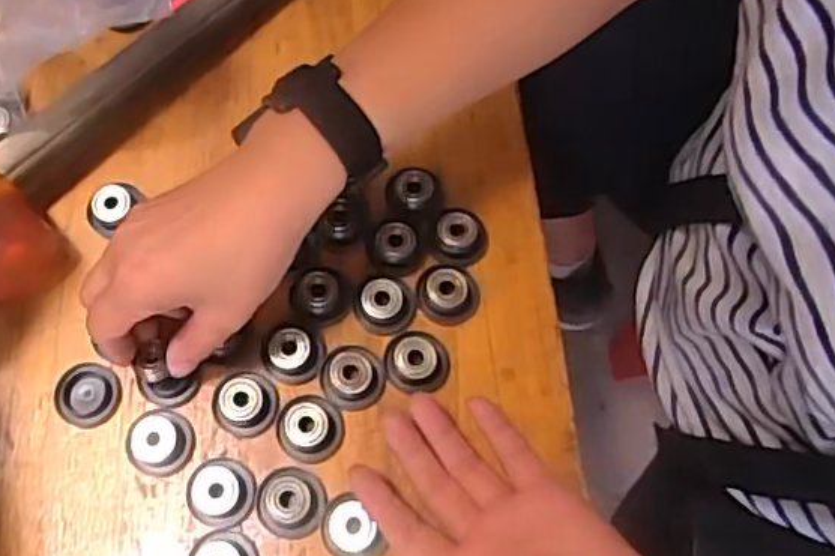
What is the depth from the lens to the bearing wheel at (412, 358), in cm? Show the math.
Edge pixels: (384, 362), (449, 362)
True size across the view ~ 3.4 cm
Apparent size = 449 - 384 = 65 px
Focal length ~ 850 px
Distance = focal length * true size / apparent size = 850 * 3.4 / 65 = 44.5 cm
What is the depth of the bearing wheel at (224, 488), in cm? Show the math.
Edge pixels: (220, 458), (220, 526)
True size across the view ~ 3.4 cm
Apparent size = 526 - 458 = 68 px
Distance = focal length * true size / apparent size = 850 * 3.4 / 68 = 42.5 cm
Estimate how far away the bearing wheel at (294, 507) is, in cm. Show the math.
Edge pixels: (290, 467), (290, 538)
True size across the view ~ 3.5 cm
Apparent size = 538 - 467 = 71 px
Distance = focal length * true size / apparent size = 850 * 3.5 / 71 = 41.9 cm
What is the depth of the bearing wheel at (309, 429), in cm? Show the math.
Edge pixels: (276, 428), (343, 428)
True size across the view ~ 3.4 cm
Apparent size = 343 - 276 = 67 px
Distance = focal length * true size / apparent size = 850 * 3.4 / 67 = 43.1 cm
